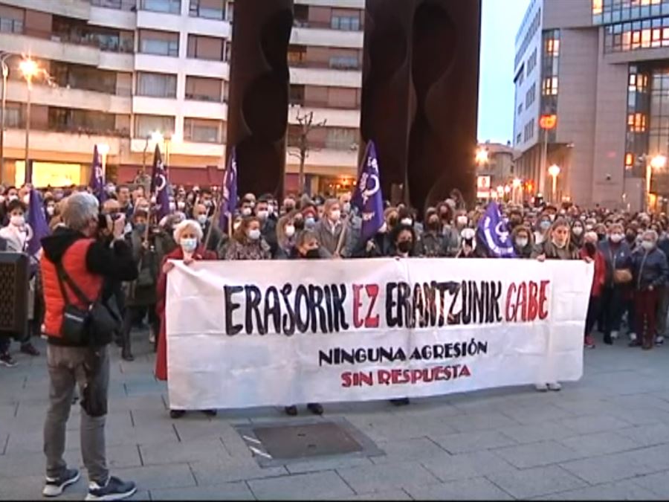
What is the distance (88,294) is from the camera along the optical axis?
5.40 m

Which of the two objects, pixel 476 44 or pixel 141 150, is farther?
pixel 141 150

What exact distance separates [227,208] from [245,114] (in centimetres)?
1078

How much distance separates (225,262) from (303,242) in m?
1.06

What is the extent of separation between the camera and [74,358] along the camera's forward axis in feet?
18.0

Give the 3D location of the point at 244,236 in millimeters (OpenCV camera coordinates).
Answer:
(-1067, -167, 9888)

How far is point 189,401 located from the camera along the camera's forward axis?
7714mm

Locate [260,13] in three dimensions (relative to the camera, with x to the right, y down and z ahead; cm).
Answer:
(-199, -640, 2248)

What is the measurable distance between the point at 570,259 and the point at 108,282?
6.43 m

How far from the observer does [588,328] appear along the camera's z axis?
12.7 metres

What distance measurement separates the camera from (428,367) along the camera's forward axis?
8483 mm

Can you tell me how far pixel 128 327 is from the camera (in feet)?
35.6

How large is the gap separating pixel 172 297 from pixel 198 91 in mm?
57847

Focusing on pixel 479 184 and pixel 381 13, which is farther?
pixel 479 184

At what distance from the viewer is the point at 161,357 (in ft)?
26.1

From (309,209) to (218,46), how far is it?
51.7 meters

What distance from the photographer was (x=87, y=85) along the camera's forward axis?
61482mm

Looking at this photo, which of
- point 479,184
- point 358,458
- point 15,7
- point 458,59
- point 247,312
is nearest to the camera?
point 358,458

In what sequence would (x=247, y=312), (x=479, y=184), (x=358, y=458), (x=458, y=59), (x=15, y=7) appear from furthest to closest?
(x=15, y=7), (x=479, y=184), (x=458, y=59), (x=247, y=312), (x=358, y=458)

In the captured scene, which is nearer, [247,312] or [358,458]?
[358,458]

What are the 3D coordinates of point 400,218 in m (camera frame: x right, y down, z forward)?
(1.07, -0.53, 13.46)

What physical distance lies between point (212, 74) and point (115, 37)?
7.52 metres

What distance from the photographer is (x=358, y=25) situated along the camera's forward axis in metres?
64.0
